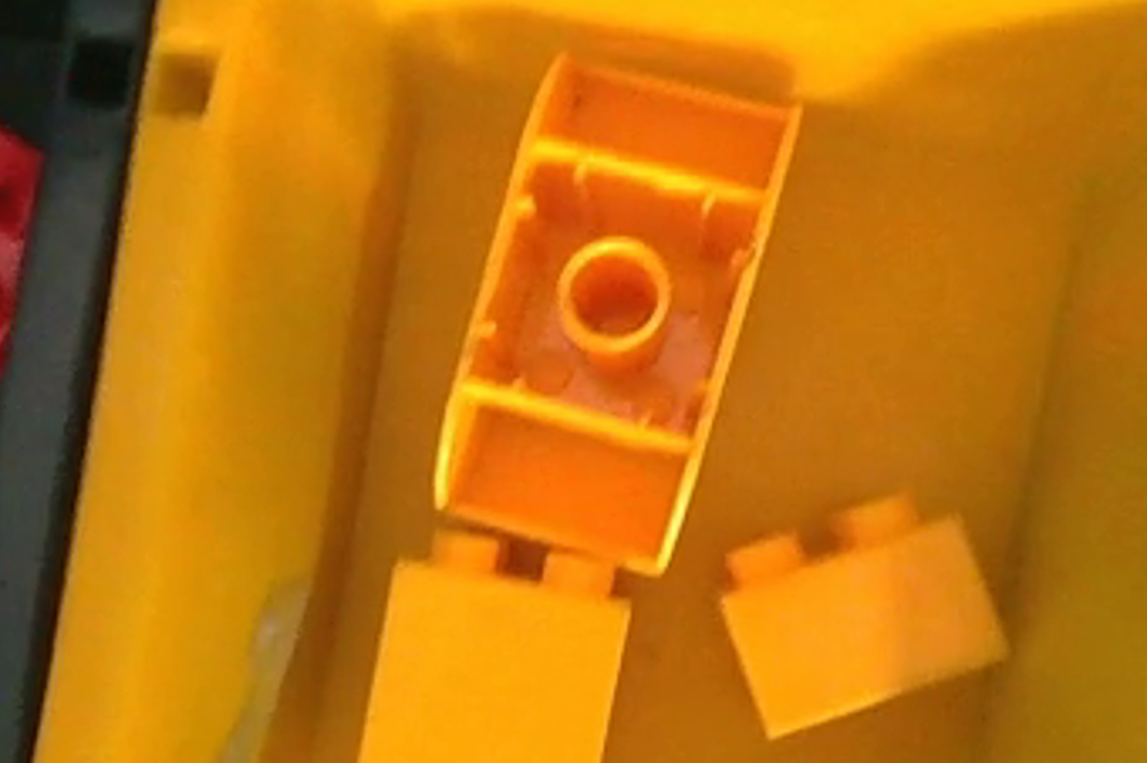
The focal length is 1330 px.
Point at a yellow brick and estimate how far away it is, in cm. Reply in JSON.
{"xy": [497, 670], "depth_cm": 17.3}
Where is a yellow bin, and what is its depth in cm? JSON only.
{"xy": [1118, 86], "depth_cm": 14.7}
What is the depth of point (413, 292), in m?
0.202
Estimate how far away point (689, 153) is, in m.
0.165
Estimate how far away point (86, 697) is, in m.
0.137
